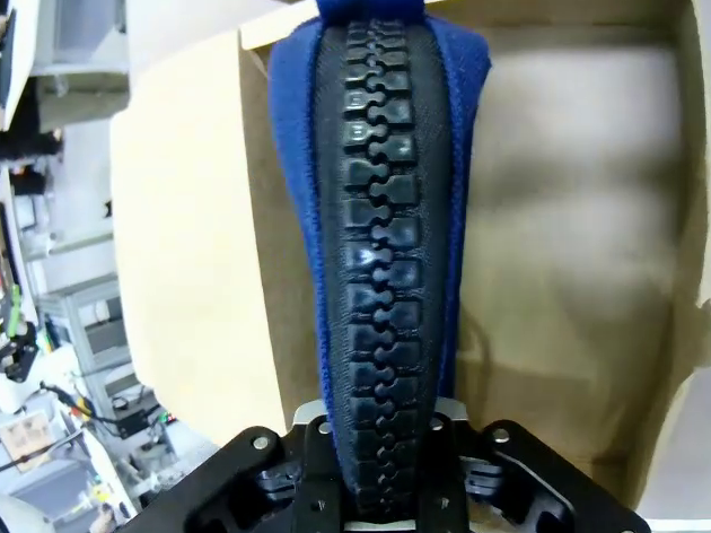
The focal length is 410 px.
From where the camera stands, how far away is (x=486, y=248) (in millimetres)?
212

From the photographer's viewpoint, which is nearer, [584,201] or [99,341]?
[584,201]

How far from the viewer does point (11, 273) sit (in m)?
1.132

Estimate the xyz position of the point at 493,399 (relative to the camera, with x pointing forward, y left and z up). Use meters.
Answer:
(0.230, -0.083, -0.079)

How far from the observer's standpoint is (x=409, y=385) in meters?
0.075

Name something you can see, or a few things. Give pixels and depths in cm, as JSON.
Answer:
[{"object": "navy zip pouch", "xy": [380, 224], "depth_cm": 6.9}]

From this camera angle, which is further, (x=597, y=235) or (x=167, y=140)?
(x=167, y=140)

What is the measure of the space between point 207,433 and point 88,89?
58.06 inches

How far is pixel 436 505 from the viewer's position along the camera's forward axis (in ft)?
0.254

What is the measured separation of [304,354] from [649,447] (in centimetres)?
17.6

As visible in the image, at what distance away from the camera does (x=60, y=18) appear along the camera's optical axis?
877 millimetres

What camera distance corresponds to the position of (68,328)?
130.5 centimetres

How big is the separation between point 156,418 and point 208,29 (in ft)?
5.705

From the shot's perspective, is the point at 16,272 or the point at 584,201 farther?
the point at 16,272

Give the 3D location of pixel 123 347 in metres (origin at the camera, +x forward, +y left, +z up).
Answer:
(1.503, 0.963, -0.329)

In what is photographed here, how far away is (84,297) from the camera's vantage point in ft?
4.512

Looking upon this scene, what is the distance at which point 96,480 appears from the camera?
156.2 centimetres

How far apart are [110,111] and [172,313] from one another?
1637 mm
